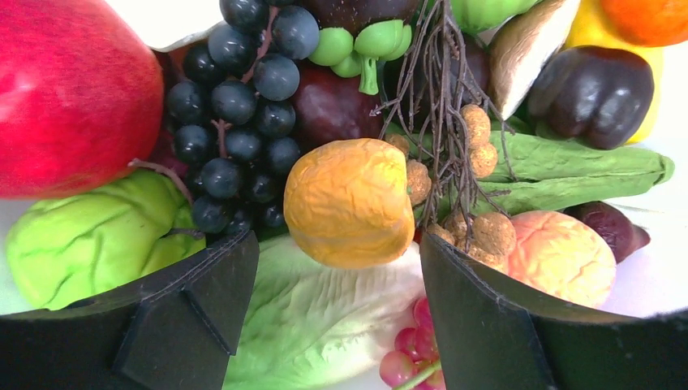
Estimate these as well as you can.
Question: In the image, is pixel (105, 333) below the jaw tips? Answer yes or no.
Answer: Yes.

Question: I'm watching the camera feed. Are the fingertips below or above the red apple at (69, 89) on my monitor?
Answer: The fingertips appear below the red apple at (69, 89) in the picture.

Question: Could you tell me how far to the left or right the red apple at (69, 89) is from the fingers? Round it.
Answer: Roughly 3 in left.

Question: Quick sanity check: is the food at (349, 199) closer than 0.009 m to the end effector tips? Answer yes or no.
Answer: no

